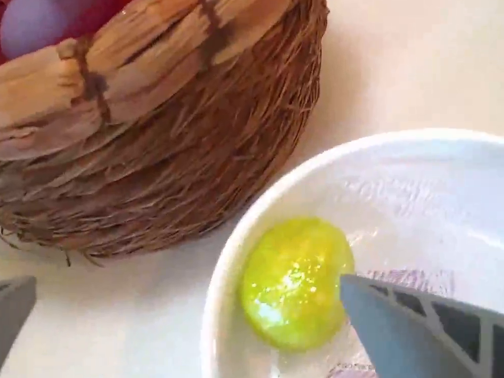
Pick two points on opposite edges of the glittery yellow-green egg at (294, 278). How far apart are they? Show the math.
Real span ~ 4.3 cm
Edge pixels: (281, 350), (306, 216)
Apparent span = sqrt((306 - 281)**2 + (350 - 216)**2) = 136 px
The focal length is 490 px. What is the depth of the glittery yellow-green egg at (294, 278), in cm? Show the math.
Distance = focal length * real span / apparent span = 490 * 4.3 / 136 = 15.5 cm
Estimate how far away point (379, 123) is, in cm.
24.3
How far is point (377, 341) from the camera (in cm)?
9.6
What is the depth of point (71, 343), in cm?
21.6
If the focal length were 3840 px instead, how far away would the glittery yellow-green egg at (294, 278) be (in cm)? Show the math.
Distance = focal length * real span / apparent span = 3840 * 4.3 / 136 = 121.4 cm
